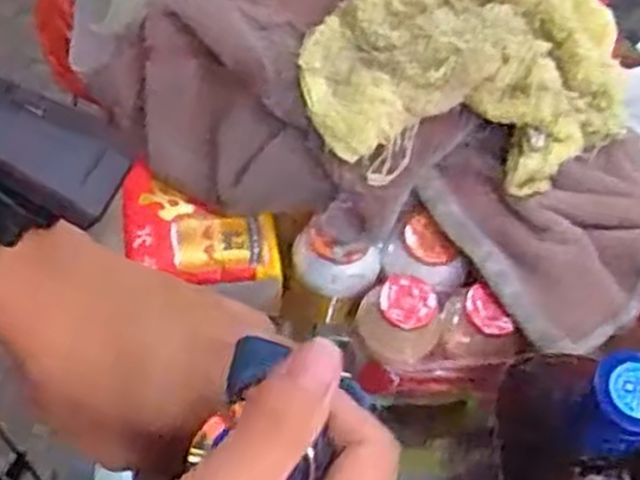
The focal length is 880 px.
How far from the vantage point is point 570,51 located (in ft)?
1.629

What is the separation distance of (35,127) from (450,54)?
0.240 meters

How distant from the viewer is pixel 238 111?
47.1 cm

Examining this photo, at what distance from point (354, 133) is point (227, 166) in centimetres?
8.0

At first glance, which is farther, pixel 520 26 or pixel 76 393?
pixel 520 26

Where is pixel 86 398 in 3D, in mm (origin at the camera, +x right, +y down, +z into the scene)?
(-86, 58, 319)

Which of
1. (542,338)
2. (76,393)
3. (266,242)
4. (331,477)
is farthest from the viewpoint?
(266,242)

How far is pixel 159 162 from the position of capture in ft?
1.633

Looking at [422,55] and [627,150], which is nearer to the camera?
[422,55]

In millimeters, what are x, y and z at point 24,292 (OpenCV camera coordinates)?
(-104, 19, 306)

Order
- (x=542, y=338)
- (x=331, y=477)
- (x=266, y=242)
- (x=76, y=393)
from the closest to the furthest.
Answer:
1. (x=331, y=477)
2. (x=76, y=393)
3. (x=542, y=338)
4. (x=266, y=242)

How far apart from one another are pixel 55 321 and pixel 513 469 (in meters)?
0.196

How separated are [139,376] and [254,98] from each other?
0.197 metres

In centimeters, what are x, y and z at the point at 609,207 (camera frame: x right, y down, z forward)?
(14.8, -1.7, 46.0)

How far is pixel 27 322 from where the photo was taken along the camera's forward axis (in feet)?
1.018

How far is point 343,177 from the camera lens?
45.4 centimetres

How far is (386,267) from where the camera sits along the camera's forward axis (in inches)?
18.00

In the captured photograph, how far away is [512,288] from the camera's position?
45.0cm

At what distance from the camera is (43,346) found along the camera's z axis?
313 millimetres

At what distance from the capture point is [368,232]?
17.96 inches

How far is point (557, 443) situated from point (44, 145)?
0.230 m

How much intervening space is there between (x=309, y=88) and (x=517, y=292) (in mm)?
147

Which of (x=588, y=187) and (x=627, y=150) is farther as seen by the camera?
(x=627, y=150)
